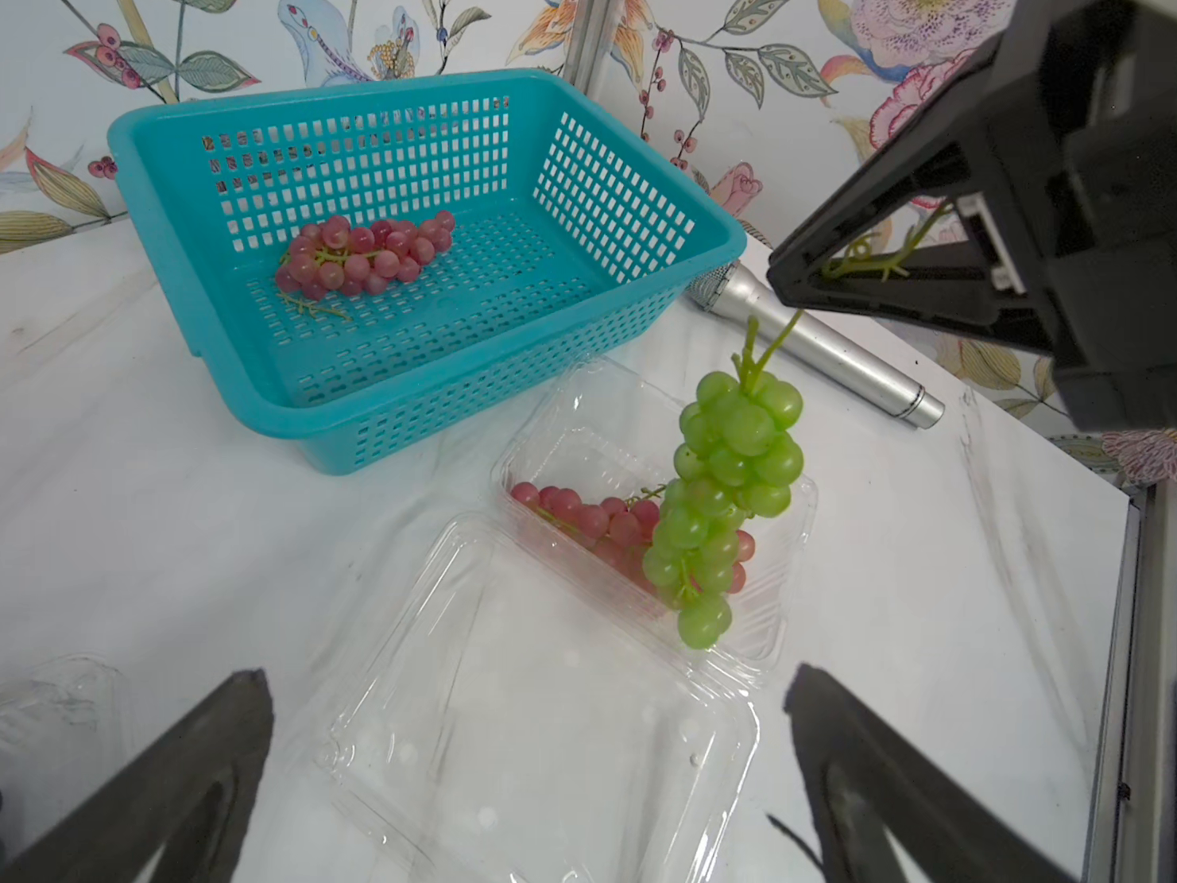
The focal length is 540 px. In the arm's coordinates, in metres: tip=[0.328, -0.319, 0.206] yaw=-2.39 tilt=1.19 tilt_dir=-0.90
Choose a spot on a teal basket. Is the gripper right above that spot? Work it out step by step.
Teal basket: at (589, 230)
Going straight down, the gripper lands at: (447, 814)
Gap right in the picture: about 0.083 m
Gap up in the picture: about 0.393 m
Picture right, in the arm's axes = (cos(yaw), sin(yaw)) = (cos(-2.39), sin(-2.39)) = (-0.731, -0.683)
Picture up, in the arm's axes = (-sin(yaw), cos(yaw)) = (0.683, -0.731)
Move = gap right * picture right + gap up * picture up = 0.083 * (-0.731, -0.683) + 0.393 * (0.683, -0.731) = (0.208, -0.344) m
Goal = tip + move = (0.328, -0.319) + (0.208, -0.344) = (0.536, -0.663) m
Length of the move = sqrt(0.208^2 + (-0.344)^2) = 0.402 m
Lined up (within 0.02 m)? 0.402 >= 0.02, so no
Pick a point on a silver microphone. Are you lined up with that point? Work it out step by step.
Silver microphone: at (726, 290)
Going straight down, the gripper lands at: (447, 814)
Gap right in the picture: about 0.201 m
Gap up in the picture: about 0.343 m
Picture right, in the arm's axes = (cos(yaw), sin(yaw)) = (cos(-2.39), sin(-2.39)) = (-0.731, -0.683)
Picture up, in the arm's axes = (-sin(yaw), cos(yaw)) = (0.683, -0.731)
Move = gap right * picture right + gap up * picture up = 0.201 * (-0.731, -0.683) + 0.343 * (0.683, -0.731) = (0.087, -0.388) m
Goal = tip + move = (0.328, -0.319) + (0.087, -0.388) = (0.415, -0.707) m
Length of the move = sqrt(0.087^2 + (-0.388)^2) = 0.398 m
Lined up (within 0.02 m)? 0.398 >= 0.02, so no
